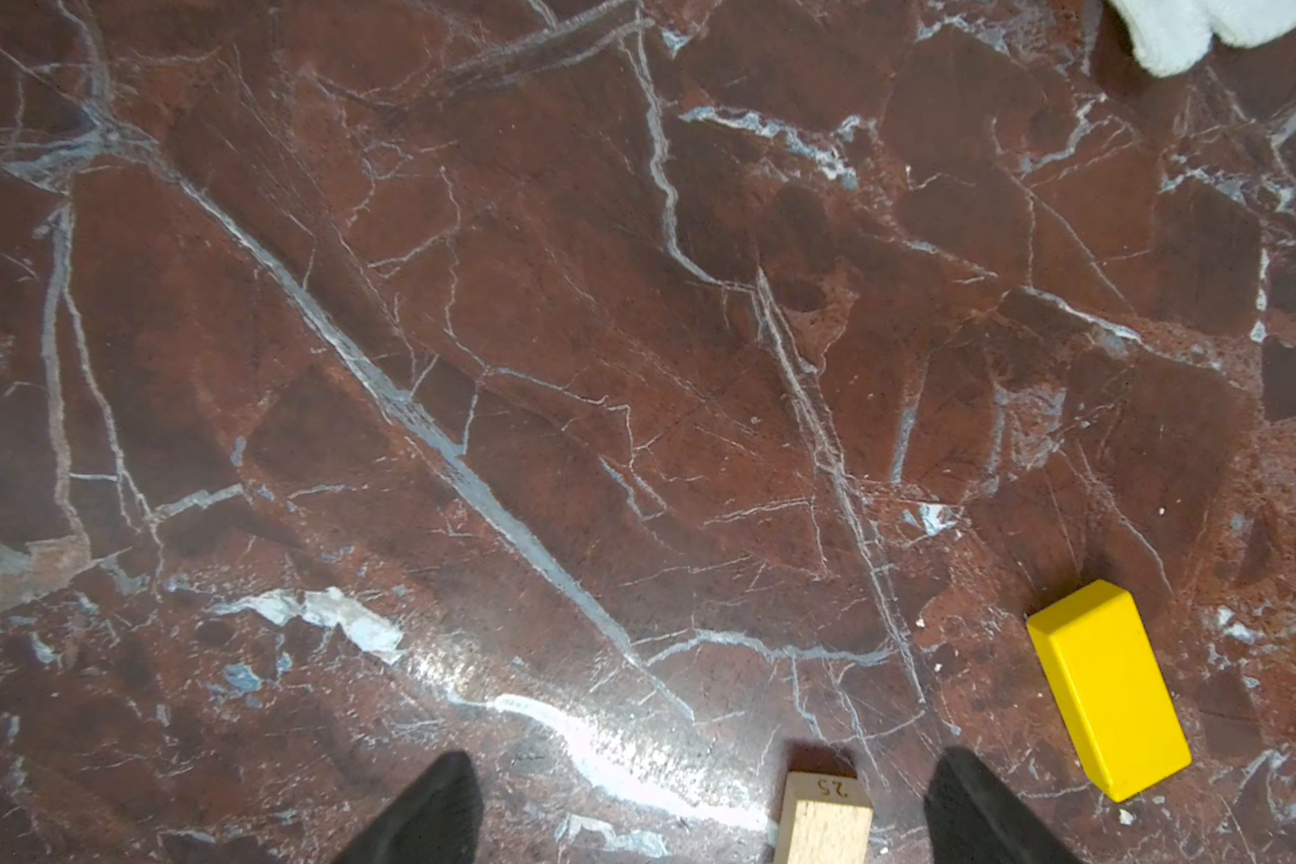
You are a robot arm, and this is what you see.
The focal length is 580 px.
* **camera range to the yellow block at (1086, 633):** 17.8 centimeters
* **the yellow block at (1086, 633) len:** 6.2 centimeters
